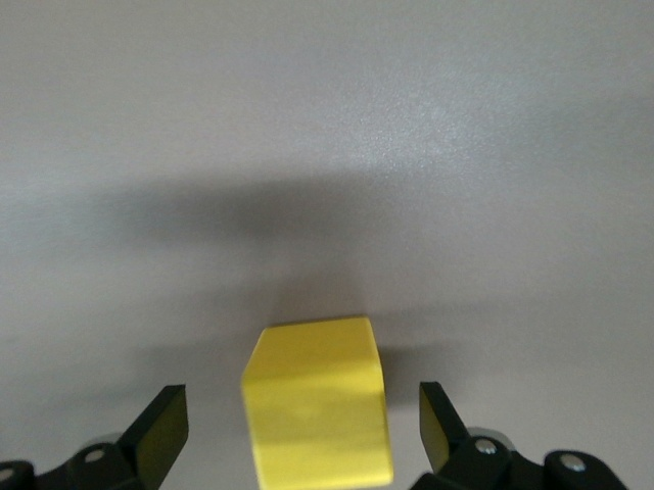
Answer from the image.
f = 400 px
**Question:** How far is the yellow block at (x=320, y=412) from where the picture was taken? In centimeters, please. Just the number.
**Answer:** 13.6

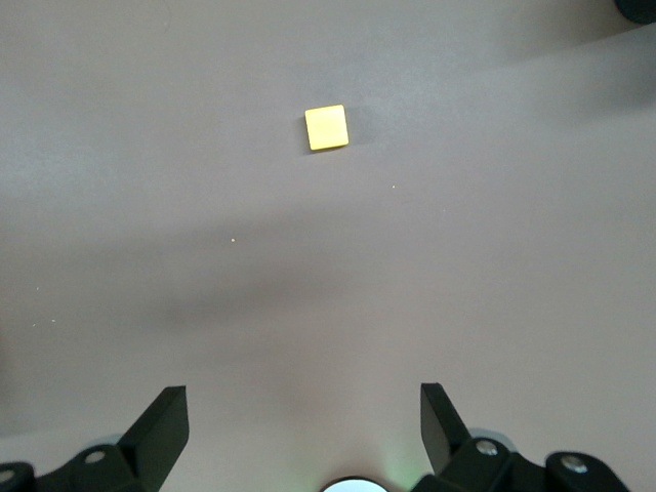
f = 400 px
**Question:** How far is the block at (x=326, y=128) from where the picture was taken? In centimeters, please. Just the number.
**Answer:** 50.7

